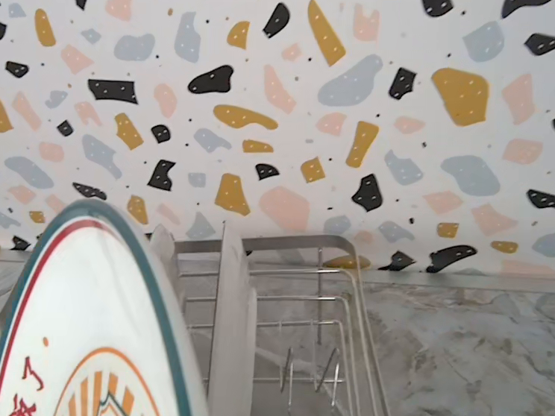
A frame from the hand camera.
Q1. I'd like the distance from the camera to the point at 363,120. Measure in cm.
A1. The point at 363,120 sits about 51.2 cm away.

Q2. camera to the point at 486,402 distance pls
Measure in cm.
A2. Looks like 44.9 cm.

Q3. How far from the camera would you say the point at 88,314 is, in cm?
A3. I'd say 16.1 cm.

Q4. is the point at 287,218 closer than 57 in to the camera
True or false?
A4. True

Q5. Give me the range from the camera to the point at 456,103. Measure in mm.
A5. Roughly 491 mm.

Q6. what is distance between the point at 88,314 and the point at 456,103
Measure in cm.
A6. The distance is about 41.9 cm.

